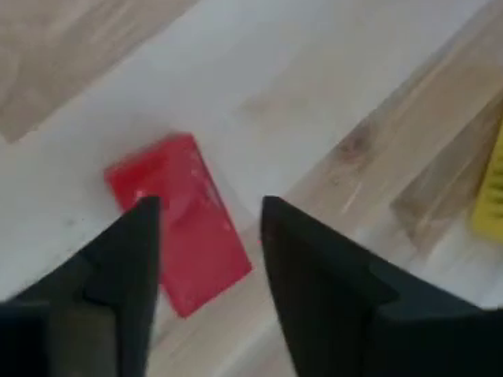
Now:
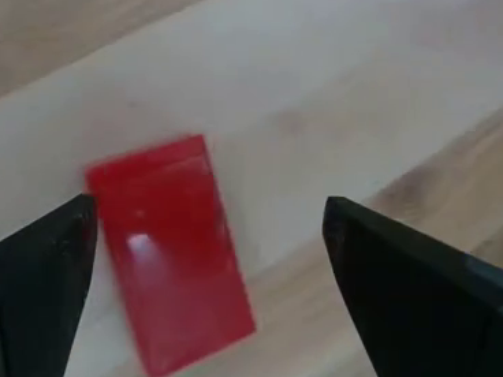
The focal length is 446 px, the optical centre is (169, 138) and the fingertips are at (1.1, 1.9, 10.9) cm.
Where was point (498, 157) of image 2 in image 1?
[426, 102]
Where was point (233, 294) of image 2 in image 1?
[230, 246]
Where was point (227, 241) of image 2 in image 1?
[221, 208]
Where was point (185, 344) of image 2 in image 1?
[201, 289]
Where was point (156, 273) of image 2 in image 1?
[173, 242]
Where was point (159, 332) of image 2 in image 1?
[182, 284]
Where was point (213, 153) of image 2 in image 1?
[200, 143]
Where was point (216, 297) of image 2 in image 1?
[219, 251]
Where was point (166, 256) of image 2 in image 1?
[178, 228]
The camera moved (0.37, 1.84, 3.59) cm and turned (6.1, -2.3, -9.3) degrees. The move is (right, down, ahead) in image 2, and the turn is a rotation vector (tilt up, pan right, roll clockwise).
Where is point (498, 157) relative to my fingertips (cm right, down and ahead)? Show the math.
In image 1: (426, 102)
Lens distortion: small
With the camera's turn undone = (426, 102) rotated by (-6.1, 2.3, 9.3) degrees = (450, 194)
Shift in x = 450 - 498 = -48 px
Pixels from centre = 450 - 169 = 281 px
Depth = (focal length * move right - pixels from centre * move ahead) / shift = (446 * 0.37 - 281 * 3.59) / (-48) = (165.02 - 1008.79) / (-48) = -843.77 / (-48) = 17.6 cm
Right of the camera = (x - centre x) * depth / focal length = (498 - 169) * 17.6 / 446 = 13.0 cm
Down from the camera = (y - centre y) * depth / focal length = (157 - 138) * 17.6 / 446 = 0.7 cm
From the fingertips = (right, down, depth) - fingertips = (13.0, 0.7, 17.6) - (1.1, 1.9, 10.9) = (11.9, -1.2, 6.7) cm
Is that point where the fingertips would close? no
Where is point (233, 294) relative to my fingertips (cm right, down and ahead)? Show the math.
In image 1: (230, 246)
Lens distortion: small
With the camera's turn undone = (230, 246) rotated by (-6.1, 2.3, 9.3) degrees = (228, 309)
Shift in y = 309 - 294 = 15 px
Pixels from centre = 309 - 138 = 171 px
Depth = (focal length * move down - pixels from centre * move ahead) / shift = (446 * 1.84 - 171 * 3.59) / 15 = (820.64 - 613.89) / 15 = 206.75 / 15 = 13.8 cm
Right of the camera = (x - centre x) * depth / focal length = (233 - 169) * 13.8 / 446 = 2.0 cm
Down from the camera = (y - centre y) * depth / focal length = (294 - 138) * 13.8 / 446 = 4.8 cm
From the fingertips = (right, down, depth) - fingertips = (2.0, 4.8, 13.8) - (1.1, 1.9, 10.9) = (0.9, 2.9, 2.9) cm
Is that point where the fingertips would close? no
